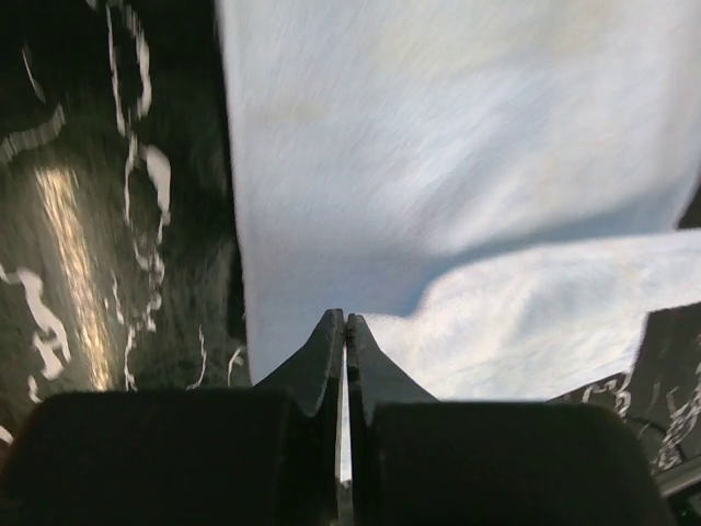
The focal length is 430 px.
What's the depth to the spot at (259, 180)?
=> Approximately 204mm.
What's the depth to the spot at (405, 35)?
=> Approximately 208mm.
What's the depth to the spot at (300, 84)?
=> Approximately 197mm.
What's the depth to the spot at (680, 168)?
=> Approximately 324mm.
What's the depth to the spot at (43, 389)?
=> Approximately 197mm.
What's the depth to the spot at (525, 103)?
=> Approximately 248mm.
